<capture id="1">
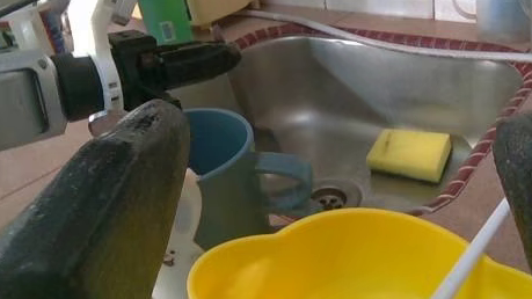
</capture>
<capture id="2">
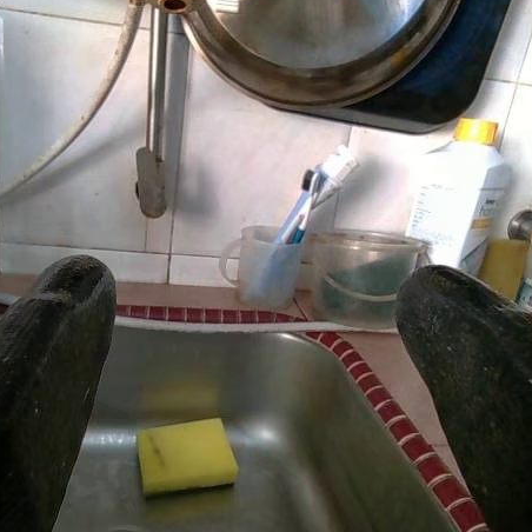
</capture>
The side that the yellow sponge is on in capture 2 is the left.
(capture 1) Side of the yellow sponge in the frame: right.
